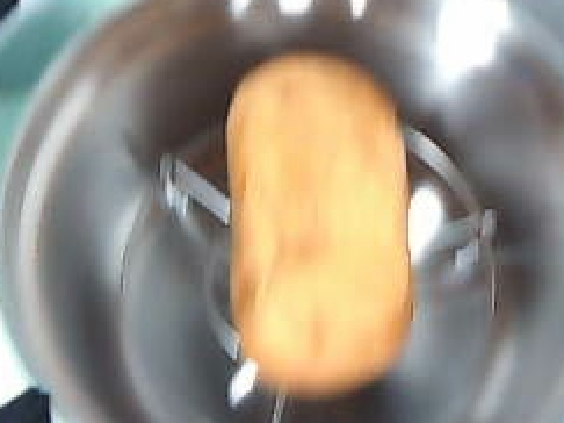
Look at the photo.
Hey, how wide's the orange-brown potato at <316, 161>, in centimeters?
The estimated width of the orange-brown potato at <316, 161> is 4.4 cm.
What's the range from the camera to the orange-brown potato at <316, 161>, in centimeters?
Relative to the camera, the orange-brown potato at <316, 161> sits at a depth of 26.3 cm.
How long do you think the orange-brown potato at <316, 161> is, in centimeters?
The physical length of the orange-brown potato at <316, 161> comes to roughly 9.2 cm.
